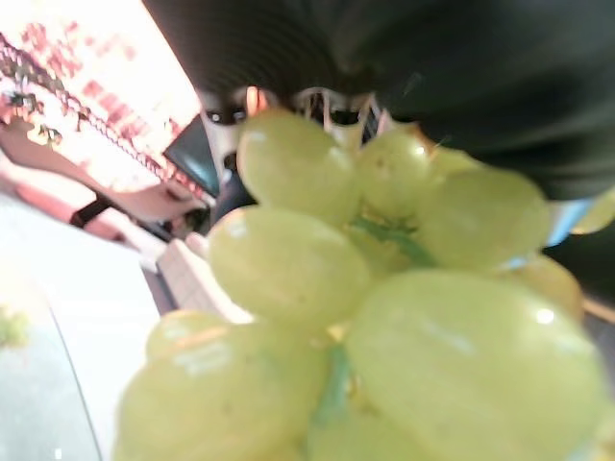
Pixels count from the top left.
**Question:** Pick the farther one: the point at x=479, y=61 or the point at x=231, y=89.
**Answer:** point at x=231, y=89

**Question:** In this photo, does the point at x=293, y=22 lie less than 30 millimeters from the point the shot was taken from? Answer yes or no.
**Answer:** No.

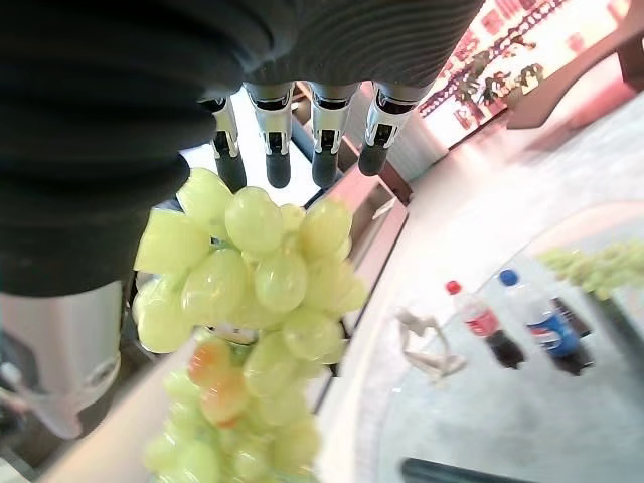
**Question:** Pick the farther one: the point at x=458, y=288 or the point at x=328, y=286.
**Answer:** point at x=458, y=288

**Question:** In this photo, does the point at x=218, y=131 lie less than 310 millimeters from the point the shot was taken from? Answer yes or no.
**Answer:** Yes.

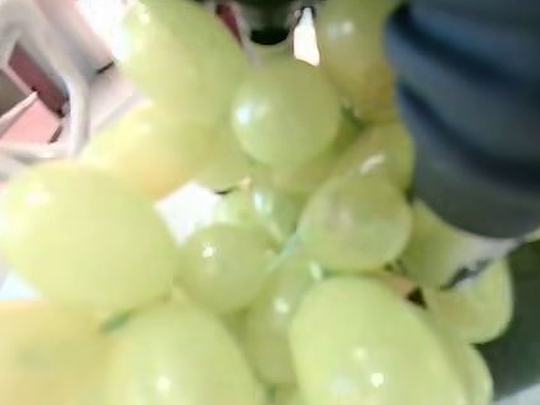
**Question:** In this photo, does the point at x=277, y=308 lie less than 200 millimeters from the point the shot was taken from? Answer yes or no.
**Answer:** Yes.

